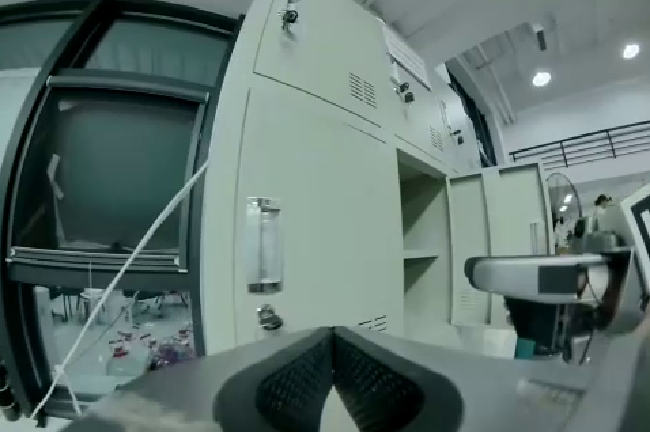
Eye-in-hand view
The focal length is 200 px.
How wide is the handle, so I know how far to open the claw? Use a full sentence.
Answer: Measured across, the handle comes to 42 mm.
So how long's the handle? Use a full sentence.
Answer: End to end, the handle spans about 100 mm.
